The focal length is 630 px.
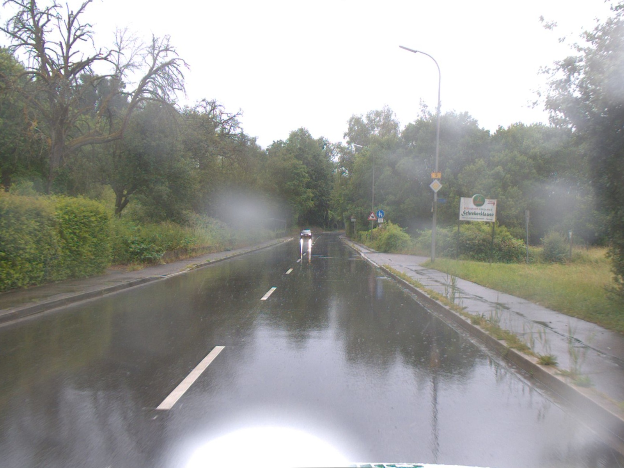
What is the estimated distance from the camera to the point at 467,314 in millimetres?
10809

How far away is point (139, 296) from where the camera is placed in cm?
2582

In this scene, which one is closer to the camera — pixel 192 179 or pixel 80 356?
pixel 80 356

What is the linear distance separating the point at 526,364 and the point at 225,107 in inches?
1830

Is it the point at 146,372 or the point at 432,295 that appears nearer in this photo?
the point at 146,372

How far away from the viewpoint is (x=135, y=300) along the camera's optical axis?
25675mm

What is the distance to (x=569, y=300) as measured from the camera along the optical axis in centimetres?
1140

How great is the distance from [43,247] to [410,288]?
31.1 ft

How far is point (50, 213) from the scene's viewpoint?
1586cm

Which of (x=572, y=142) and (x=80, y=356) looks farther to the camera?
(x=80, y=356)

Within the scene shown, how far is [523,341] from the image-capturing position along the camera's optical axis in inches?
307

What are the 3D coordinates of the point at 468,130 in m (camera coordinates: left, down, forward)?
(-17.37, -10.91, 68.85)

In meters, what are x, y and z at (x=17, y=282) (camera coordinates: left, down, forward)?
(6.62, 1.03, 14.52)

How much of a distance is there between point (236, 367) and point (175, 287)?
2194cm

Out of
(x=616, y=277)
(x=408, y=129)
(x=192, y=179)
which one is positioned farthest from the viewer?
(x=408, y=129)

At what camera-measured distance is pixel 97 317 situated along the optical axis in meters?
19.2

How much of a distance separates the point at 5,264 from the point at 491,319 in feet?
33.7

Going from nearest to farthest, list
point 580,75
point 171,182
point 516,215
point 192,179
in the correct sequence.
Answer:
point 580,75 < point 171,182 < point 192,179 < point 516,215

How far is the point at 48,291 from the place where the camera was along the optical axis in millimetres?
14180

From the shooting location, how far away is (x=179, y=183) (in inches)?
1307

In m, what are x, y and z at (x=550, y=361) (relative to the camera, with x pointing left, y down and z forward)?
(-2.63, 1.34, 6.87)

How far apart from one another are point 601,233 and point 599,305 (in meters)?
1.78

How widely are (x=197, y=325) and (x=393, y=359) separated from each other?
2879 centimetres
